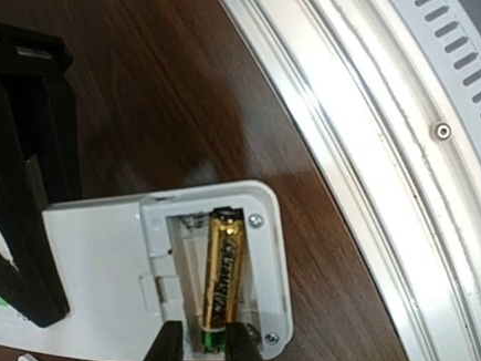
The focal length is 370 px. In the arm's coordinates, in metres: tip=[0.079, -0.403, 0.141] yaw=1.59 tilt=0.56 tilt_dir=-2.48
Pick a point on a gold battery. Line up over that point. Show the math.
Gold battery: at (226, 243)
Where the gripper would land: (211, 328)
Offset right in the image ≈ 0.005 m
Offset up in the image ≈ 0.027 m
Image right, in the arm's axes = (cos(yaw), sin(yaw)) = (cos(1.59), sin(1.59)) = (-0.019, 1.000)
Image up, in the arm's axes = (-sin(yaw), cos(yaw)) = (-1.000, -0.019)
Move = offset right · image right + offset up · image up = 0.005 · (-0.019, 1.000) + 0.027 · (-1.000, -0.019) = (-0.027, 0.004) m
New position = tip + move = (0.079, -0.403) + (-0.027, 0.004) = (0.052, -0.399) m
Length of the move = √((-0.027)² + 0.004²) = 0.027 m
Lined up already (within 0.02 m)? 0.027 ≥ 0.02, so no
